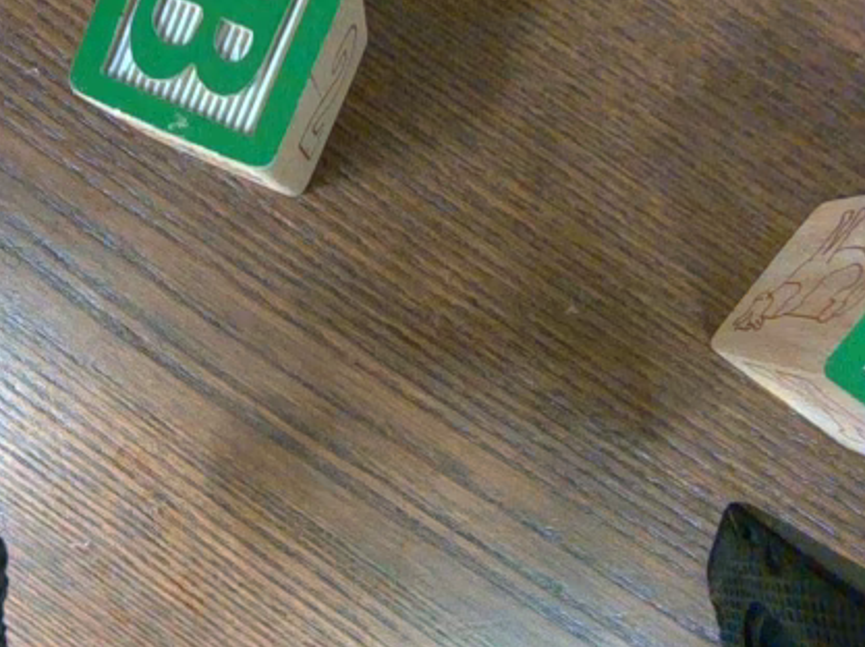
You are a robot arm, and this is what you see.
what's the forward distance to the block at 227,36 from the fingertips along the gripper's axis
about 29 mm
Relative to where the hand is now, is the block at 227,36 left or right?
left
